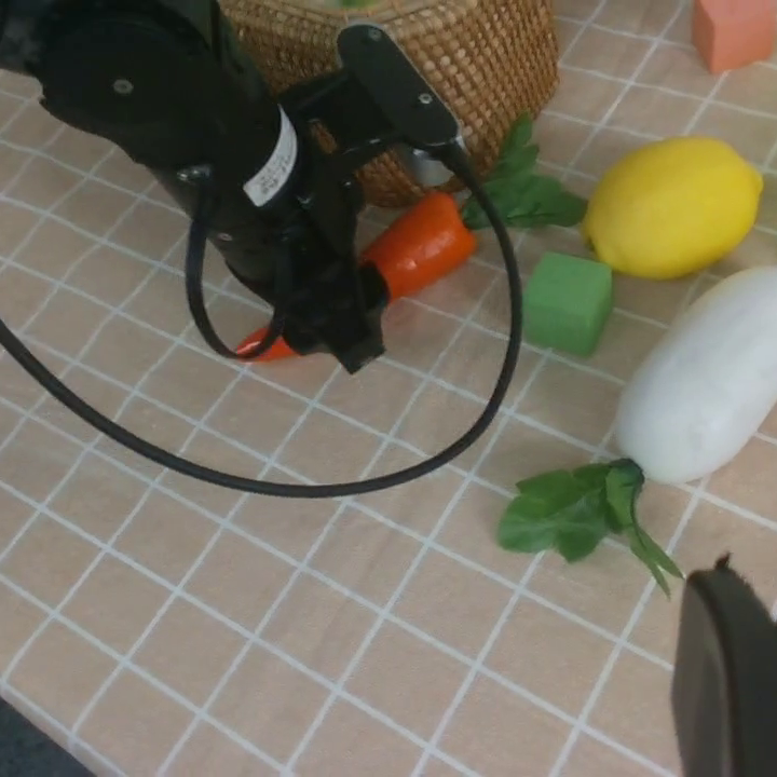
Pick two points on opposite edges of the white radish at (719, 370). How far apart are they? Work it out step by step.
Real span: about 5.5 cm
Edge pixels: (670, 330), (769, 411)
Span in pixels = sqrt((769 - 670)^2 + (411 - 330)^2) = 128 px
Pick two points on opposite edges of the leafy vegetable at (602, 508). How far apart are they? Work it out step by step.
Real span: about 4.3 cm
Edge pixels: (589, 554), (616, 461)
Span in pixels = sqrt((616 - 589)^2 + (554 - 461)^2) = 97 px
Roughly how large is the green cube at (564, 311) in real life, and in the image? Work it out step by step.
Real span: about 4.7 cm
Edge pixels: (556, 349), (577, 257)
Span in pixels = sqrt((577 - 556)^2 + (349 - 257)^2) = 94 px
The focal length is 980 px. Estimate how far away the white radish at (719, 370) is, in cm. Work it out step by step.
Distance = focal length * real span / span in pixels = 980 * 5.5 / 128 = 42.1 cm
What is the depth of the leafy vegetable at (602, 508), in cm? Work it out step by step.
Distance = focal length * real span / span in pixels = 980 * 4.3 / 97 = 43.4 cm
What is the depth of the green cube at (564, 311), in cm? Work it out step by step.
Distance = focal length * real span / span in pixels = 980 * 4.7 / 94 = 49.0 cm
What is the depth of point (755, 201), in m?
0.482
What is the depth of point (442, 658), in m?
0.430
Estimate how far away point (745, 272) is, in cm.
45.7
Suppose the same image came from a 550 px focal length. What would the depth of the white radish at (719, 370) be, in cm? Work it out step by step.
Distance = focal length * real span / span in pixels = 550 * 5.5 / 128 = 23.6 cm
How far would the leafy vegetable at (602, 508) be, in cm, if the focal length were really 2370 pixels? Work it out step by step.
Distance = focal length * real span / span in pixels = 2370 * 4.3 / 97 = 105.1 cm
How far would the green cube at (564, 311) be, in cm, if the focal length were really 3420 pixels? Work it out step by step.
Distance = focal length * real span / span in pixels = 3420 * 4.7 / 94 = 171.0 cm
